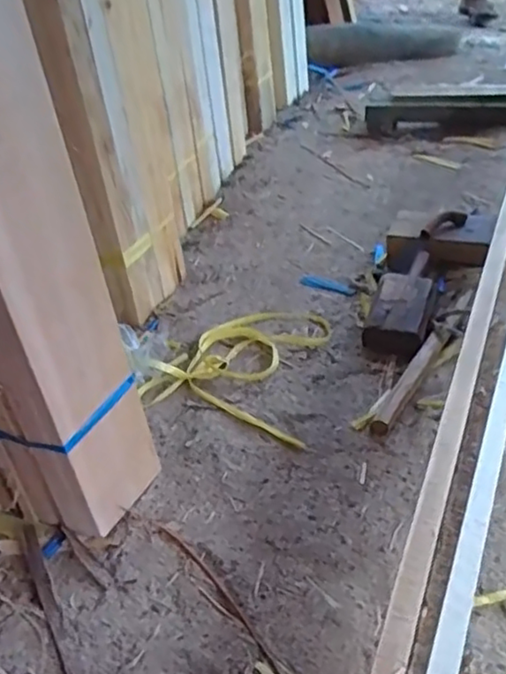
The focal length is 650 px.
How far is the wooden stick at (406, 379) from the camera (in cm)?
127.1
